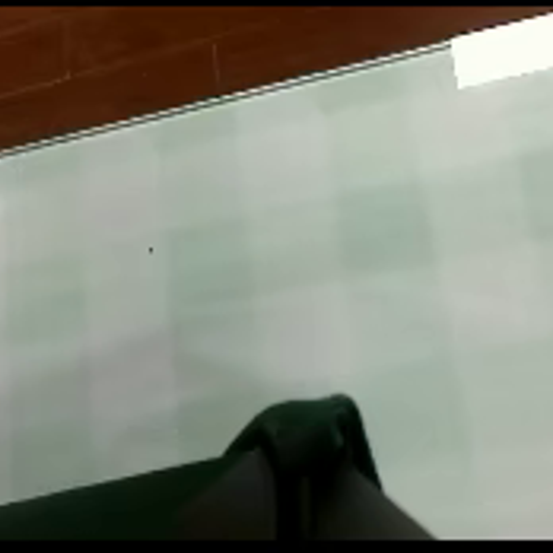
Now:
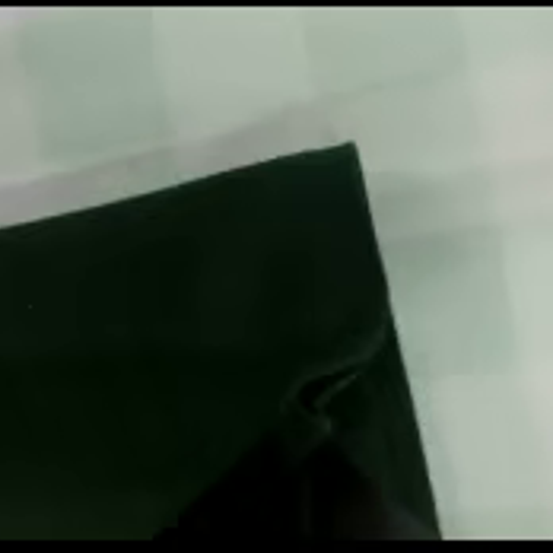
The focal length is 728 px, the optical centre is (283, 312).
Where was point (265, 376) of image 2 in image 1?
out of view
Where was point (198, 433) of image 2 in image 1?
out of view
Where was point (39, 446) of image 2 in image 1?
out of view
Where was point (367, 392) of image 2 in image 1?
out of view
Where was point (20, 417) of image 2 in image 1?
out of view
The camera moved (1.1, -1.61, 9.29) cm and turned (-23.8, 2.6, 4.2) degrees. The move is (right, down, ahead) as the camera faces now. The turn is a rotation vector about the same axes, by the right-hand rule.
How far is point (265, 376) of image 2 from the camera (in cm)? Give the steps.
Match in image 1: out of view, so can't triangulate
Depth ≈ 20.8 cm
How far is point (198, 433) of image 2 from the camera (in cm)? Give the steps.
Match in image 1: out of view, so can't triangulate
Depth ≈ 21.3 cm
